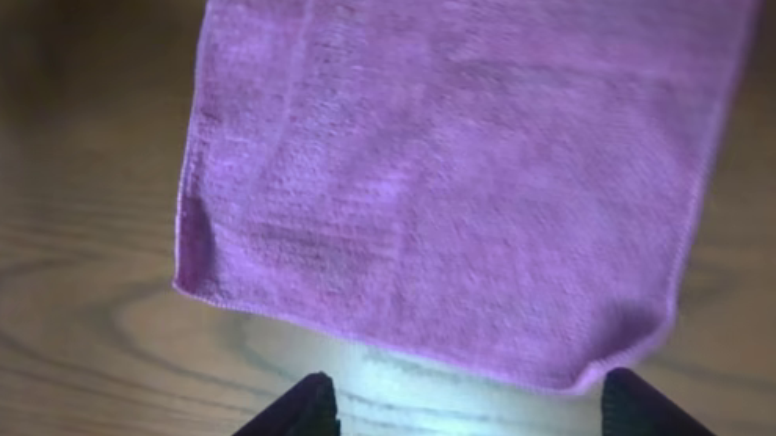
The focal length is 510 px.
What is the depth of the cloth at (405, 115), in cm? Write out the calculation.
Actual span ~ 29.5 cm
Edge pixels: (197, 72), (705, 177)
Span in pixels = sqrt((705 - 197)**2 + (177 - 72)**2) = 519 px
Depth = focal length * actual span / span in pixels = 510 * 29.5 / 519 = 29.0 cm
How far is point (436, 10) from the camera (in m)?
0.274
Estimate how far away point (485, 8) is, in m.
0.269
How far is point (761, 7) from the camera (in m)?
0.240
